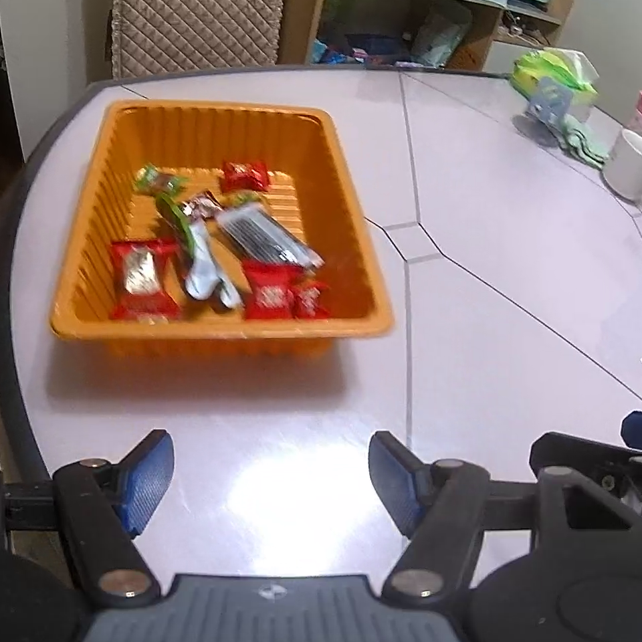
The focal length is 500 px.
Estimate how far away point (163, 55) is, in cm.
110.1
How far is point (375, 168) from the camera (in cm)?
53.2
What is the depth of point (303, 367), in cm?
36.5
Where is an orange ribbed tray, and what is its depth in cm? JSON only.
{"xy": [185, 138], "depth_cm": 45.9}
